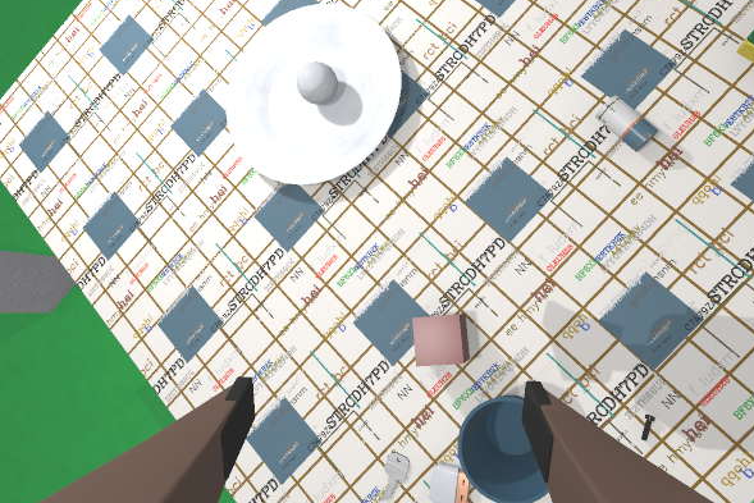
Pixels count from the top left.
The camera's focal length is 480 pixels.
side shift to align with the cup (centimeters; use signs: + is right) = 9.3
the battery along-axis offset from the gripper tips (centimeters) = 30.5
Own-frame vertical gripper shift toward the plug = down
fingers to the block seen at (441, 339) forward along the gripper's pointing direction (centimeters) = 25.0
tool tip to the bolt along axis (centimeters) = 21.1
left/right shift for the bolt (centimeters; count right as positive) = 21.4
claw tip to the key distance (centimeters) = 35.0
